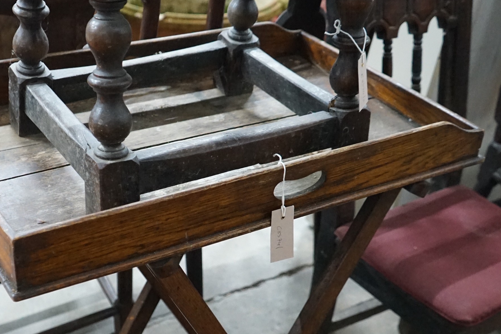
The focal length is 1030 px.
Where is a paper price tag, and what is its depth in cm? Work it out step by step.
Pixel: (362, 81)
Endpoints: (361, 110), (362, 52)
Size in pixels = √((362 − 361)² + (110 − 52)²) = 58 px
True size ≈ 7.6 cm
Distance = focal length × true size / size in pixels = 1030 × 7.6 / 58 = 135.0 cm
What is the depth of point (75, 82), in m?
1.422
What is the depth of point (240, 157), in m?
1.309
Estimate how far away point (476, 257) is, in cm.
179.9
